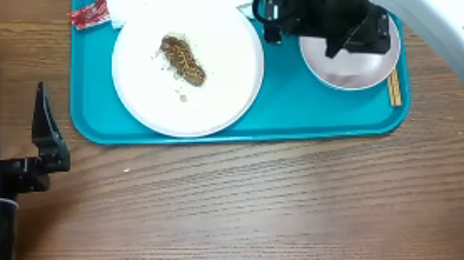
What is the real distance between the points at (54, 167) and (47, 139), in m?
0.061
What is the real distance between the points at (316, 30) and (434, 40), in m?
0.243
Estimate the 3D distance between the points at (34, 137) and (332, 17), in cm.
31.5
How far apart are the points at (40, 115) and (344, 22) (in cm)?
31.5
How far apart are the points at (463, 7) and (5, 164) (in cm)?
42.3
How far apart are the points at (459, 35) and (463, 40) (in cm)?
0.5
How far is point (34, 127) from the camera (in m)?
0.709
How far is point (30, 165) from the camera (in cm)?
69.6
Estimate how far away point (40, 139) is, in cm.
69.9
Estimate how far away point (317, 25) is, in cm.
80.4
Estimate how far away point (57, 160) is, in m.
0.734
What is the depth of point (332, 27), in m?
0.791
